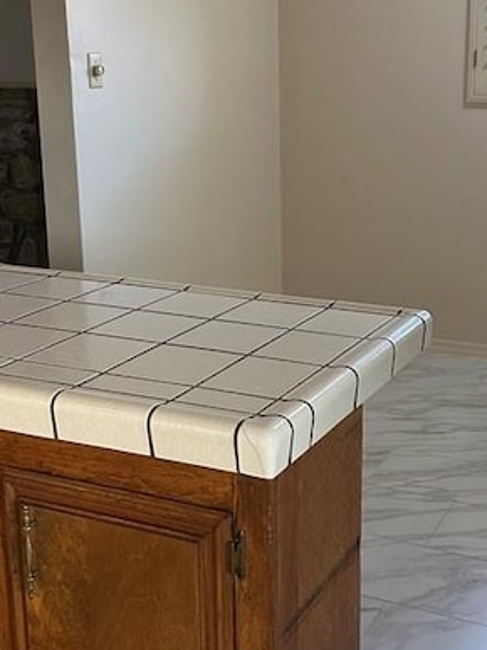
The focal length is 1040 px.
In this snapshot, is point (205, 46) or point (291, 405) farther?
point (205, 46)

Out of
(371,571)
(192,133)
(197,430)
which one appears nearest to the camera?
(197,430)

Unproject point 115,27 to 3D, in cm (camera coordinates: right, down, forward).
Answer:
(-45, -105, 366)

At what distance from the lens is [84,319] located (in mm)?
1816

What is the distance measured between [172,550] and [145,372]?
256 millimetres

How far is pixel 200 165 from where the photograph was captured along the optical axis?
14.1ft

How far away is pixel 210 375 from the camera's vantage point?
4.94 ft

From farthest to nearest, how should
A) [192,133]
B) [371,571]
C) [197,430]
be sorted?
[192,133] → [371,571] → [197,430]

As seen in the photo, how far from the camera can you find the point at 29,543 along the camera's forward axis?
160 cm

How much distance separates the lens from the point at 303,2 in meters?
4.70

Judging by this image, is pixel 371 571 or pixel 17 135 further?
pixel 17 135

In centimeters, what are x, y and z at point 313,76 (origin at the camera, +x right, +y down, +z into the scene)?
(32, -115, 476)

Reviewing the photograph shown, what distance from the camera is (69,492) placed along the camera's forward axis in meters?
1.53

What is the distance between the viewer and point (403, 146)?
15.2 feet

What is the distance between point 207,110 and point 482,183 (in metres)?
1.25

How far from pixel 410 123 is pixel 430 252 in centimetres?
59

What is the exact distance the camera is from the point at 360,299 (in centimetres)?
494

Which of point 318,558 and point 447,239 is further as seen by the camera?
point 447,239

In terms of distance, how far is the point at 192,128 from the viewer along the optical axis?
4.20 meters

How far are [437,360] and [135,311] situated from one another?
303cm

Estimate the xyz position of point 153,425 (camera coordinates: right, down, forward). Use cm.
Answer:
(-12, 13, 138)

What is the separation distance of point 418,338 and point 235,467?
19.8 inches

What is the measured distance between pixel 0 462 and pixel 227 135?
3081mm
